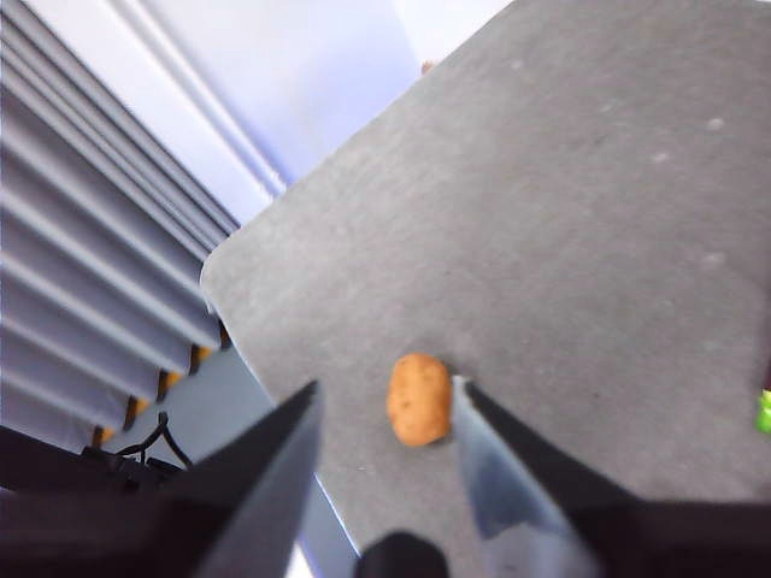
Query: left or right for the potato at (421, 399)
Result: Right
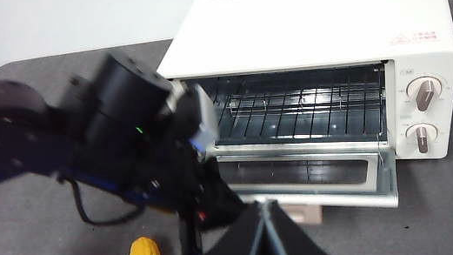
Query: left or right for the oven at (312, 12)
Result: Right
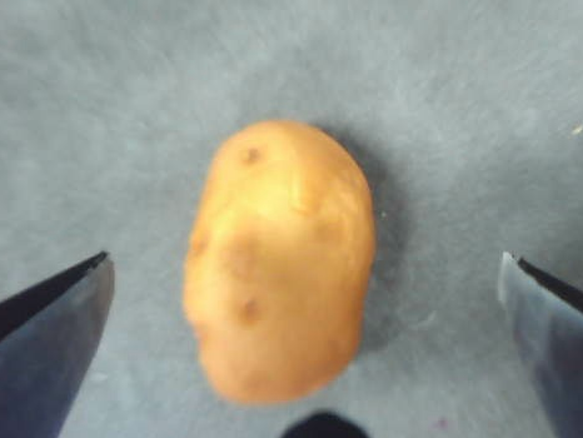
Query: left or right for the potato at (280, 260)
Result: Left
